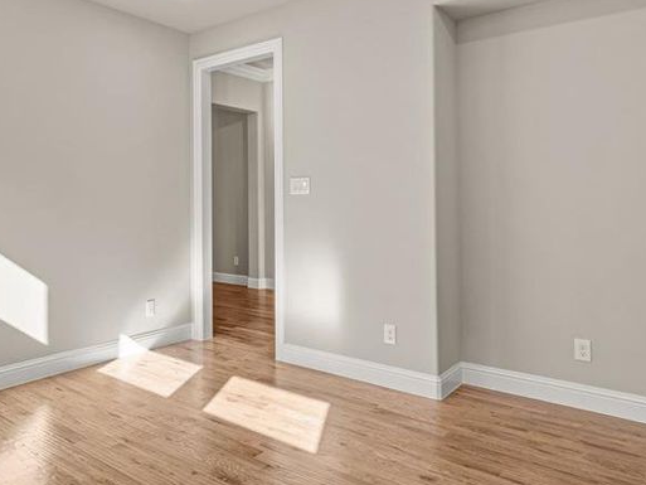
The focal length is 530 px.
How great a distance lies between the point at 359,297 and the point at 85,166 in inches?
84.7

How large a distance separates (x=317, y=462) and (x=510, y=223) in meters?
1.93

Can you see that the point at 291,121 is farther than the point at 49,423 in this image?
Yes

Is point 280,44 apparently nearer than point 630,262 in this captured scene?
No

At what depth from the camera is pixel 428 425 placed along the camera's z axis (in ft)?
9.91

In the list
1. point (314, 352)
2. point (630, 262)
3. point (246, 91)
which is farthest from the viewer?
point (246, 91)

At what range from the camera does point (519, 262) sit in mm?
3539

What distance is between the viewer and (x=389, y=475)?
244cm

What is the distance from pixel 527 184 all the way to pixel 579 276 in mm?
599

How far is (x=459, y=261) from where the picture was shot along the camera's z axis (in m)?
3.69

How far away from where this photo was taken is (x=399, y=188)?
11.4 feet

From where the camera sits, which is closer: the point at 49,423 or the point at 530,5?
the point at 49,423

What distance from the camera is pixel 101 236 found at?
3767 millimetres

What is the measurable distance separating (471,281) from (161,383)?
6.95ft

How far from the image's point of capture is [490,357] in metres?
3.66

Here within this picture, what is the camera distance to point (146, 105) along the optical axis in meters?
4.08

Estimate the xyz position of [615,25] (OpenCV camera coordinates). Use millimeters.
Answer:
(1560, -1196, 3150)

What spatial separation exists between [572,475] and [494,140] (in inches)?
75.6

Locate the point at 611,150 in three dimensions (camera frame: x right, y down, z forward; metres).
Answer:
(1.55, -0.52, 3.23)

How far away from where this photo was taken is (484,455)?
2704 millimetres

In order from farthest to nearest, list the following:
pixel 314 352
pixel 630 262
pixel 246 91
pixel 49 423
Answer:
1. pixel 246 91
2. pixel 314 352
3. pixel 630 262
4. pixel 49 423

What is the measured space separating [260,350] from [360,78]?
7.27 ft

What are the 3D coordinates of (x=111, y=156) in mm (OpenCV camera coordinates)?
(-1612, -650, 3808)
